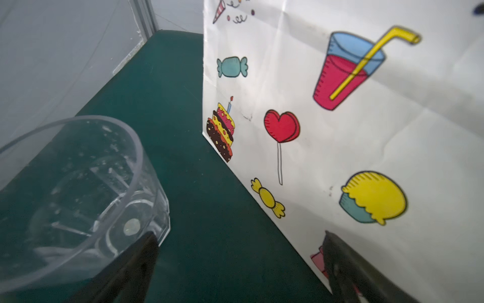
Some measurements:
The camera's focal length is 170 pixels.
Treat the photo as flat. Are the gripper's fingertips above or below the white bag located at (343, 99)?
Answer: below
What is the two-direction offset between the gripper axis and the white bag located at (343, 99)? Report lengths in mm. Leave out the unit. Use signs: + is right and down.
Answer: 46, -72
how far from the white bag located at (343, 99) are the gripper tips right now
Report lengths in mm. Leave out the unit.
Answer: 86
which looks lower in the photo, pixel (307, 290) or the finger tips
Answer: pixel (307, 290)
